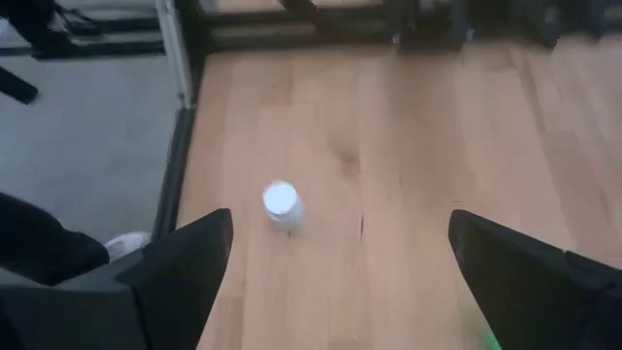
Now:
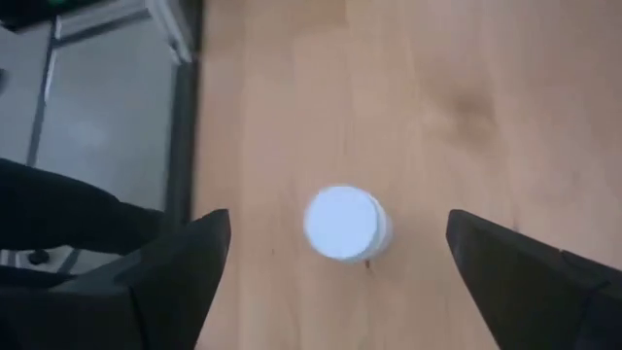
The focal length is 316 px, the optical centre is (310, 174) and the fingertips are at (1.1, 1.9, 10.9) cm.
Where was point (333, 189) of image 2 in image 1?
[280, 182]
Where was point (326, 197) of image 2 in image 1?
[276, 188]
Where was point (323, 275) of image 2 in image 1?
[263, 239]
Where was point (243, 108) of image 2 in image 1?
[223, 142]
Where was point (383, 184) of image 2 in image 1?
[302, 189]
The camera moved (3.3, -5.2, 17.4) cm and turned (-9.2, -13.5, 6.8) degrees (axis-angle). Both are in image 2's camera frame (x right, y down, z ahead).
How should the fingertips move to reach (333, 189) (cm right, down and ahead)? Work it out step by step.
Same point in image 1: (280, 182)
Lens distortion: small
Corrected for the turn = (280, 182) rotated by (9.2, 13.5, -6.8) degrees = (353, 130)
Disparity in y = 130 − 189 = -59 px
Pixels from centre = 130 − 174 = -44 px
Depth = (focal length × move down − pixels from centre × move ahead) / disparity = (316 × (-5.2) − (-44) × 17.4) / (-59) = (-1643.2 − (-765.6)) / (-59) = -877.6 / (-59) = 14.9 cm
Right of the camera = (x − centre x) × depth / focal length = (333 − 310) × 14.9 / 316 = 1.1 cm
Down from the camera = (y − centre y) × depth / focal length = (189 − 174) × 14.9 / 316 = 0.7 cm
From the fingertips = (right, down, depth) − fingertips = (1.1, 0.7, 14.9) − (1.1, 1.9, 10.9) = (0.0, -1.2, 4.0) cm
Is that point where the fingertips would close? no
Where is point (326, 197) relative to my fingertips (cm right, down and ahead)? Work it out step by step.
Same point in image 1: (276, 188)
Lens distortion: small
Corrected for the turn = (276, 188) rotated by (9.2, 13.5, -6.8) degrees = (350, 136)
Disparity in y = 136 − 197 = -61 px
Pixels from centre = 136 − 174 = -38 px
Depth = (focal length × move down − pixels from centre × move ahead) / disparity = (316 × (-5.2) − (-38) × 17.4) / (-61) = (-1643.2 − (-661.2)) / (-61) = -982 / (-61) = 16.1 cm
Right of the camera = (x − centre x) × depth / focal length = (326 − 310) × 16.1 / 316 = 0.8 cm
Down from the camera = (y − centre y) × depth / focal length = (197 − 174) × 16.1 / 316 = 1.2 cm
From the fingertips = (right, down, depth) − fingertips = (0.8, 1.2, 16.1) − (1.1, 1.9, 10.9) = (-0.3, -0.7, 5.2) cm
Is that point where the fingertips would close? no
